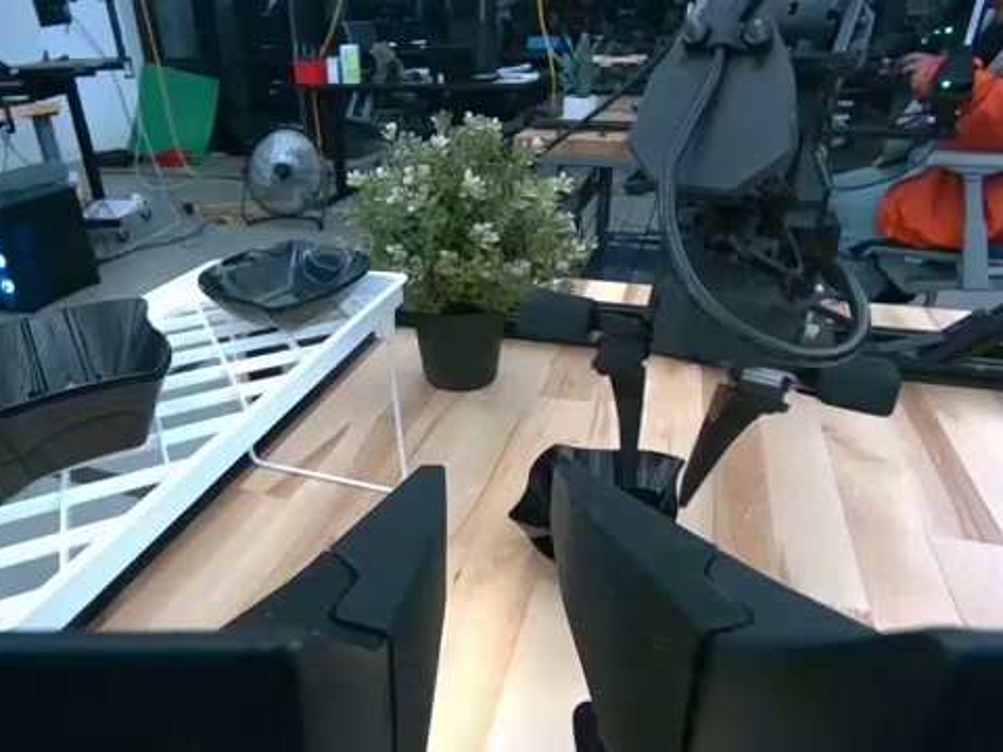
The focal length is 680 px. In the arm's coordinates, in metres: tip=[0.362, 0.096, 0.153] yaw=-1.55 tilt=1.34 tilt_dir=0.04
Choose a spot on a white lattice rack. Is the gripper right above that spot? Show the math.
White lattice rack: pixel (11, 560)
Going straight down, the gripper lands: below the image
Gap right in the image ~ -0.150 m
Gap up in the image ~ 0.061 m
Image right, in the arm's axes = (cos(yaw), sin(yaw)) = (cos(-1.55), sin(-1.55)) = (0.021, -1.000)
Image up, in the arm's axes = (-sin(yaw), cos(yaw)) = (1.000, 0.021)
Move = gap right * image right + gap up * image up = -0.150 * (0.021, -1.000) + 0.061 * (1.000, 0.021) = (0.058, 0.151) m
New position = tip + move = (0.362, 0.096) + (0.058, 0.151) = (0.420, 0.247) m
Distance to move = sqrt(0.058**2 + 0.151**2) = 0.162 m
Lined up (within 0.02 m)? 0.162 >= 0.02, so no
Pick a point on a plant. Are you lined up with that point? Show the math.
Plant: pixel (462, 220)
Going straight down, the gripper lands: below the image
Gap right in the image ~ -0.005 m
Gap up in the image ~ 0.395 m
Image right, in the arm's axes = (cos(yaw), sin(yaw)) = (cos(-1.55), sin(-1.55)) = (0.021, -1.000)
Image up, in the arm's axes = (-sin(yaw), cos(yaw)) = (1.000, 0.021)
Move = gap right * image right + gap up * image up = -0.005 * (0.021, -1.000) + 0.395 * (1.000, 0.021) = (0.395, 0.013) m
New position = tip + move = (0.362, 0.096) + (0.395, 0.013) = (0.757, 0.109) m
Distance to move = sqrt(0.395**2 + 0.013**2) = 0.395 m
Lined up (within 0.02 m)? 0.395 >= 0.02, so no
